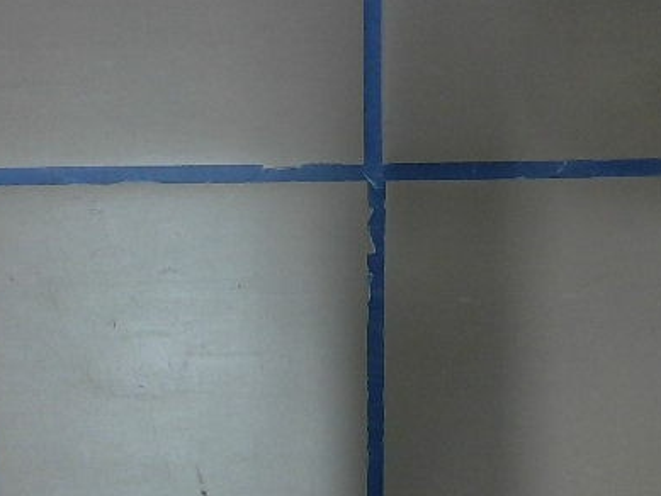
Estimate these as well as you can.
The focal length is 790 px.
(1) Along the viewing direction, how far away is the surface at x=146, y=135?
Solution: about 437 mm
(2) Where along the depth axis is the surface at x=417, y=462, counting from the camera?
Solution: about 472 mm
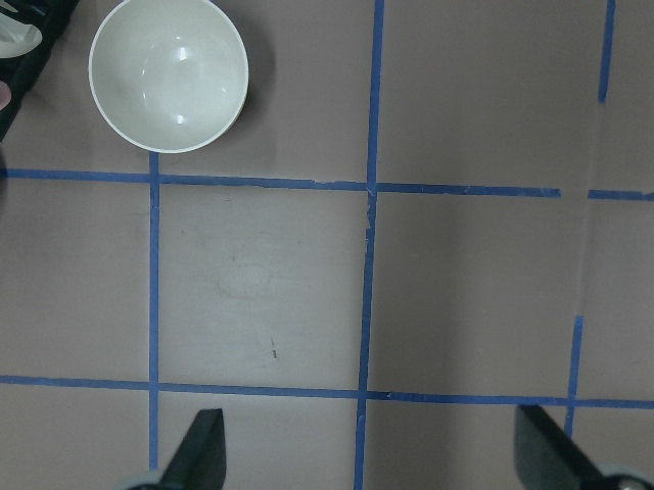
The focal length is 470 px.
(3) Along the viewing direction, how far away is the surface at x=515, y=371?
Solution: about 543 mm
(4) Where along the depth axis is the surface at x=552, y=16, counting from the camera?
Solution: about 499 mm
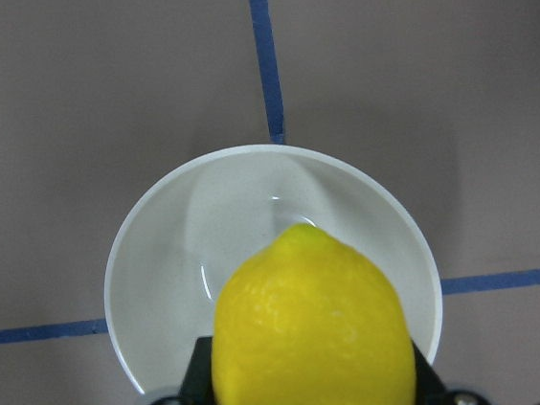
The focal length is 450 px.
(5) Along the viewing direction, how far away is the surface at x=69, y=311?
Solution: about 286 mm
(6) Where along the depth axis is the surface at x=495, y=392, counting from the camera?
Solution: about 268 mm
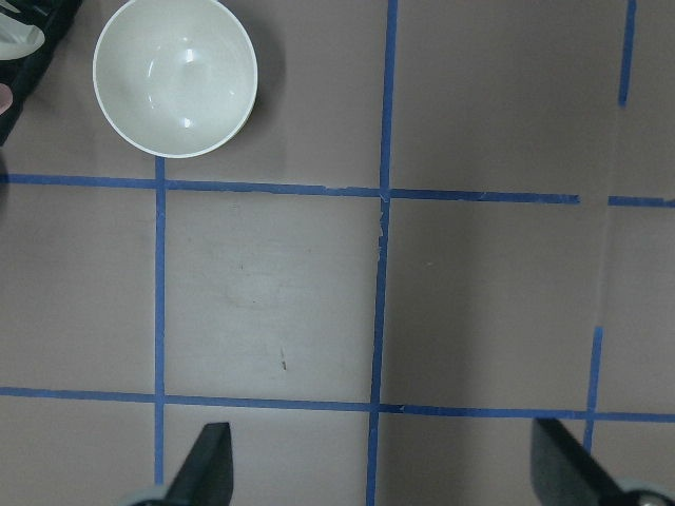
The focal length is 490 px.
(7) Along the viewing direction, how far away is the surface at x=101, y=355?
Solution: about 544 mm
(8) Where along the depth axis is the surface at x=499, y=119, counting from the camera?
Solution: about 511 mm
